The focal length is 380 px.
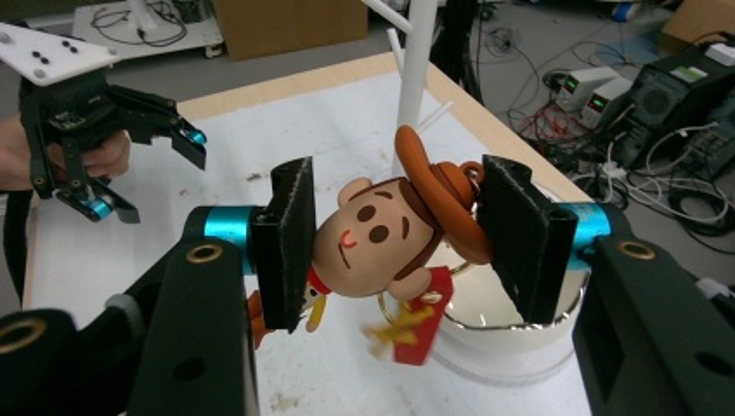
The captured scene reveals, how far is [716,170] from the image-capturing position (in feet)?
4.28

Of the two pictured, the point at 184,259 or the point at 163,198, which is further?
the point at 163,198

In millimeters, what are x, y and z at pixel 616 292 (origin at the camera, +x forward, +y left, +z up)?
(65, -43, -15)

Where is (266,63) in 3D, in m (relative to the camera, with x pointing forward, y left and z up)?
(1.855, 0.498, 0.712)

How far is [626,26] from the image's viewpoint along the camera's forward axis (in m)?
2.28

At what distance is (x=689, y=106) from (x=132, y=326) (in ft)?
5.28

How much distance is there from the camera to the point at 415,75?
11.74 inches

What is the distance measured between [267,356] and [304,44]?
6.342 feet

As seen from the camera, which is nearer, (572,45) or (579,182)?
(579,182)

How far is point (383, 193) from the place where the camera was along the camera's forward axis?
0.367ft

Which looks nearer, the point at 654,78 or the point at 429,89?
the point at 429,89

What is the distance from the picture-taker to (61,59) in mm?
270

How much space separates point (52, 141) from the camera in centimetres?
30.4

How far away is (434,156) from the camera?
1.541ft

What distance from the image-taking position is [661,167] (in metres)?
1.39

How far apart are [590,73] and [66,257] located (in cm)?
185.5

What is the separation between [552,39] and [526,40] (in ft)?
0.52

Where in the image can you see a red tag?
(422, 328)
